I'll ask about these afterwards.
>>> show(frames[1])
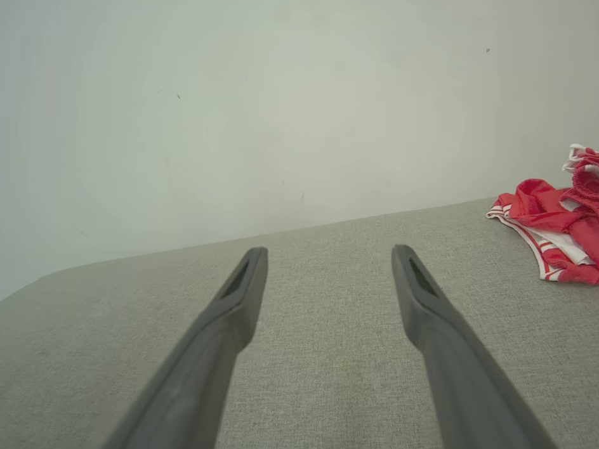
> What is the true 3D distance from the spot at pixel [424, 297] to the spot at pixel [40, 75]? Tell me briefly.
Looks like 33.8 in.
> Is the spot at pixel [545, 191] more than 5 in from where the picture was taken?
Yes.
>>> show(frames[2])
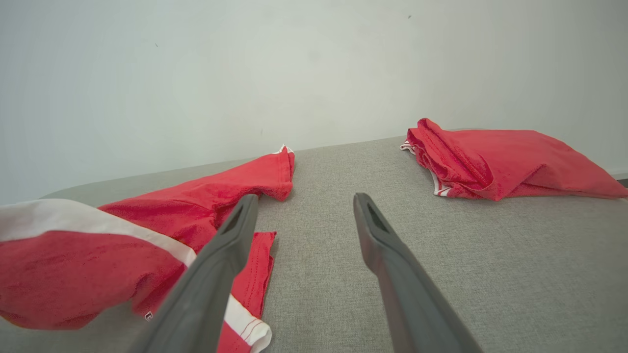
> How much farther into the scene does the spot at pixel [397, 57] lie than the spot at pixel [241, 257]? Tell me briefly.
That's about 17.5 in.
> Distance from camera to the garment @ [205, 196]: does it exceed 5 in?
Yes.
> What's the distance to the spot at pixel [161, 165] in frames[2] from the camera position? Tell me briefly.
Roughly 27.0 in from the viewpoint.
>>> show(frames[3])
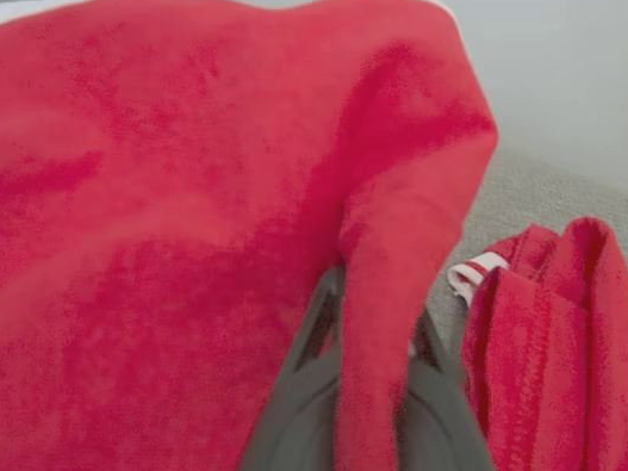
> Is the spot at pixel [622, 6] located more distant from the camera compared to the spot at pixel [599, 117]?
No.
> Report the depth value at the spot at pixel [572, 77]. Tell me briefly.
15.0 in, roughly.
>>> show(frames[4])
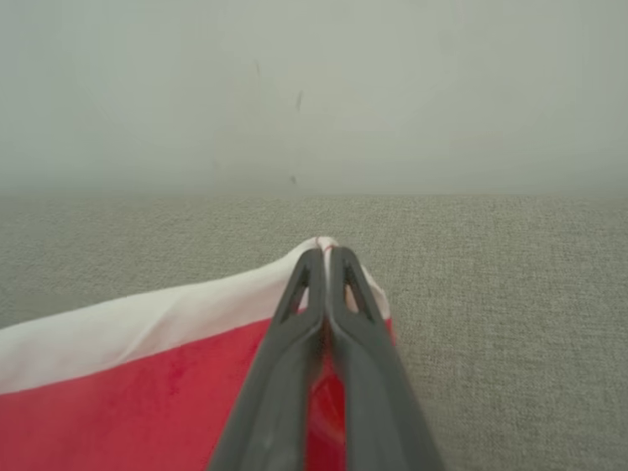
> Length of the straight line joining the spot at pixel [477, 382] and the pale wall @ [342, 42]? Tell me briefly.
approx 10.4 in
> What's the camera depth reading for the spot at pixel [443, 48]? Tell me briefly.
About 11.8 in from the camera.
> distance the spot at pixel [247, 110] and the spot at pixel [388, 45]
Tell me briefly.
Estimated: 5.5 in.
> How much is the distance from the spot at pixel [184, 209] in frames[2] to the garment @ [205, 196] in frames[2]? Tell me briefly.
Close to 1.1 in.
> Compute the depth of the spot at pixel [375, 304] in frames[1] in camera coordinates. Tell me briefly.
Close to 10.9 in.
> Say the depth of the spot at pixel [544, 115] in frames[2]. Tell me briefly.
22.3 in or so.
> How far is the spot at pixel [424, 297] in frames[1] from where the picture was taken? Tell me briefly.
The spot at pixel [424, 297] in frames[1] sits about 3.3 in away.
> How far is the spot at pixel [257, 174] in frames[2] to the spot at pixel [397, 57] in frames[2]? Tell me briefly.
Roughly 16.6 in.
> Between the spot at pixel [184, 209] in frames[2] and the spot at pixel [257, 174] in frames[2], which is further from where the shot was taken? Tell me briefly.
The spot at pixel [257, 174] in frames[2] sits farther back.
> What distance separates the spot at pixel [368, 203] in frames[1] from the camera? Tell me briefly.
Somewhere near 24.8 in.
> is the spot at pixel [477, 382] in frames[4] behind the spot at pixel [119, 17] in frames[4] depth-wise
No.
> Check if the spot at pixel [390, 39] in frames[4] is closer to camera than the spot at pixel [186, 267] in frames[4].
No.
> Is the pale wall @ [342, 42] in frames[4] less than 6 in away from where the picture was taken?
No.
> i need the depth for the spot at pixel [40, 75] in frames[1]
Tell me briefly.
Roughly 26.1 in from the viewpoint.
